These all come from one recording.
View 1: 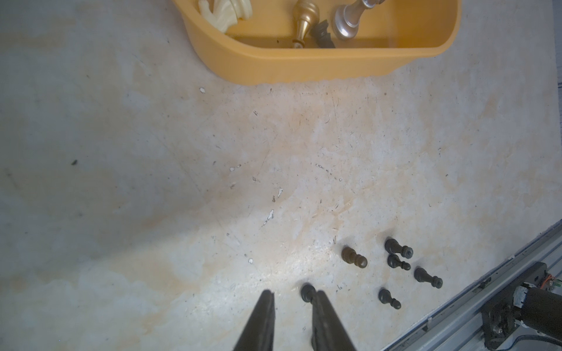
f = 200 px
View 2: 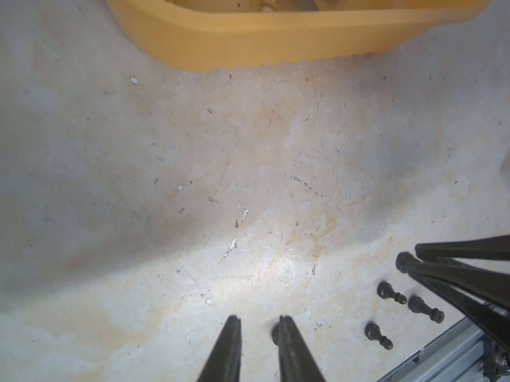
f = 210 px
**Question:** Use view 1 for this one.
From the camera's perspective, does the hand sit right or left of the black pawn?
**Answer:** left

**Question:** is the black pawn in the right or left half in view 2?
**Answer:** right

